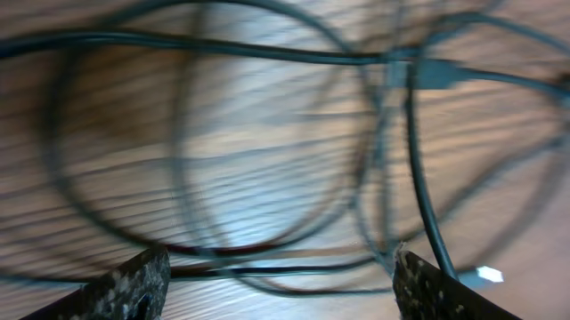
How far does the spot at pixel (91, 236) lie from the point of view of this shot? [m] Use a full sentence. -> Looking through the camera, the spot at pixel (91, 236) is about 0.130 m away.
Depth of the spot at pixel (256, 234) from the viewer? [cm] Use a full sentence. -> Looking through the camera, the spot at pixel (256, 234) is about 15.4 cm away.
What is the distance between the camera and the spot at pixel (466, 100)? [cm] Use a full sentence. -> The spot at pixel (466, 100) is at a depth of 15.7 cm.
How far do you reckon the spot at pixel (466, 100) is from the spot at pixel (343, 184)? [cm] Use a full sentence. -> The actual distance between the spot at pixel (466, 100) and the spot at pixel (343, 184) is close to 8.2 cm.
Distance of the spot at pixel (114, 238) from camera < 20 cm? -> yes
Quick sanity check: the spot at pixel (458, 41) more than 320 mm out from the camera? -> no
